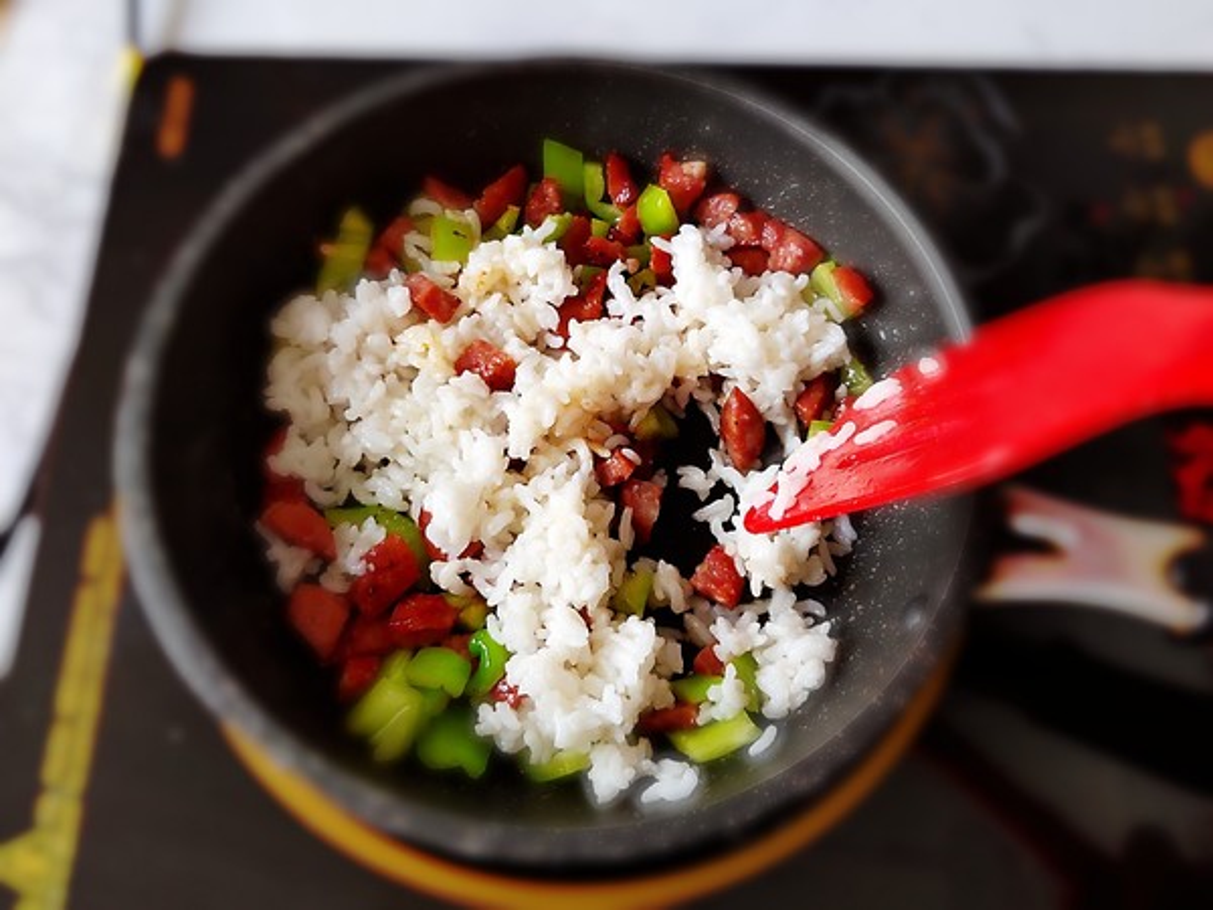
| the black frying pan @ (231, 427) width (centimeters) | 24.7 |
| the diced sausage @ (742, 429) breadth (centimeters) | 1.4 |
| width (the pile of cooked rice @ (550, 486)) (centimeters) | 15.8 |
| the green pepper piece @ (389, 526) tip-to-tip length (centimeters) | 3.2 |
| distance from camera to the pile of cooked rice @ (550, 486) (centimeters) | 53.8 |
